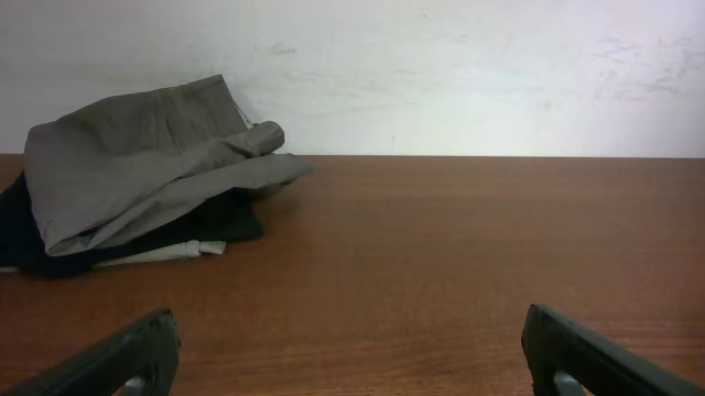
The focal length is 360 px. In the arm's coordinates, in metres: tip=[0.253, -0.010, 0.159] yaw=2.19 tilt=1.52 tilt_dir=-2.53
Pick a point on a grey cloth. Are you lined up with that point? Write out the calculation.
Grey cloth: at (136, 157)
Going straight down, the gripper lands: below the image
Offset right in the image ≈ -0.234 m
Offset up in the image ≈ 0.294 m
Image right, in the arm's axes = (cos(yaw), sin(yaw)) = (cos(2.19), sin(2.19)) = (-0.580, 0.814)
Image up, in the arm's axes = (-sin(yaw), cos(yaw)) = (-0.814, -0.580)
Move = offset right × image right + offset up × image up = -0.234 × (-0.580, 0.814) + 0.294 × (-0.814, -0.580) = (-0.104, -0.361) m
Target = tip + move = (0.253, -0.010) + (-0.104, -0.361) = (0.149, -0.371) m
Length of the move = √((-0.104)² + (-0.361)²) = 0.376 m
Lined up (within 0.02 m)? 0.376 ≥ 0.02, so no
